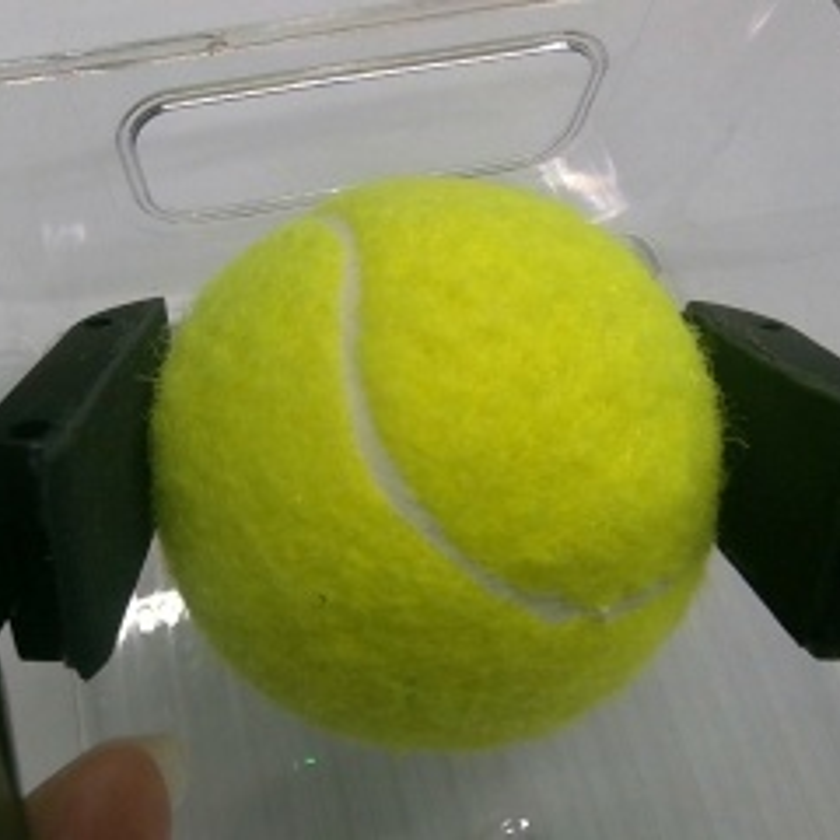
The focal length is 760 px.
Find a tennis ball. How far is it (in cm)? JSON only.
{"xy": [439, 411], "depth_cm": 7.5}
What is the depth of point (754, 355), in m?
0.091
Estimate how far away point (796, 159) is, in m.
0.207
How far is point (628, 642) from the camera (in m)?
0.082
